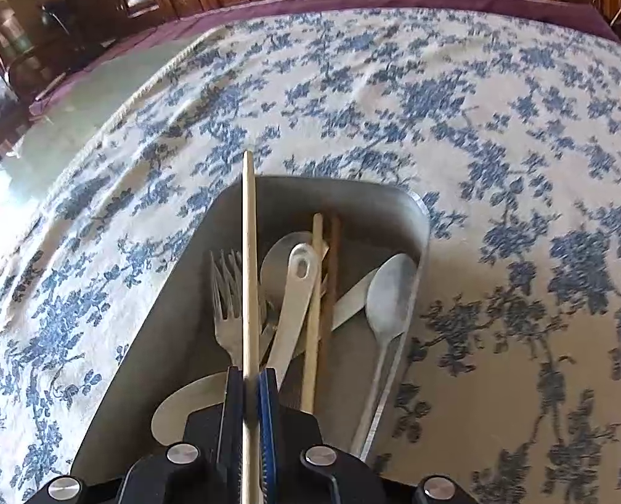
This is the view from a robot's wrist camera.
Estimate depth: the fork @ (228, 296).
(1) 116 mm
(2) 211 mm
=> (2) 211 mm
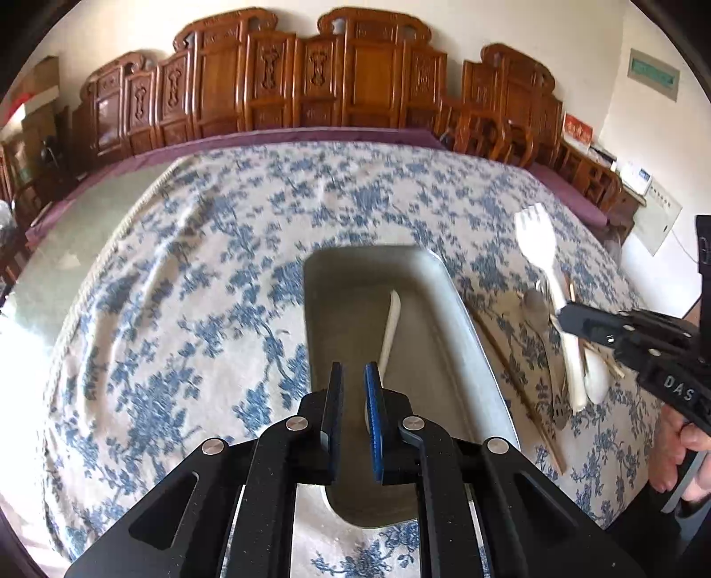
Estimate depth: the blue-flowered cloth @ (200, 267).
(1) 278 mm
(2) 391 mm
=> (1) 278 mm
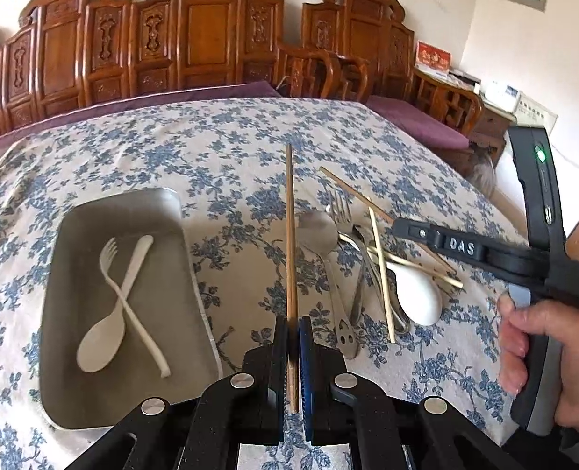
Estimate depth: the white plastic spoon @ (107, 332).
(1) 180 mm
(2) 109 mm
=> (1) 180 mm
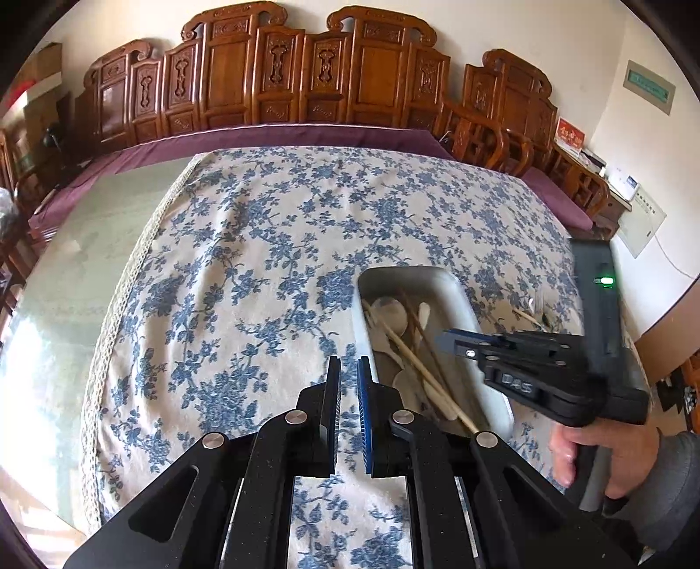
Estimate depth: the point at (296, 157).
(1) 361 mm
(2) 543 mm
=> (2) 543 mm
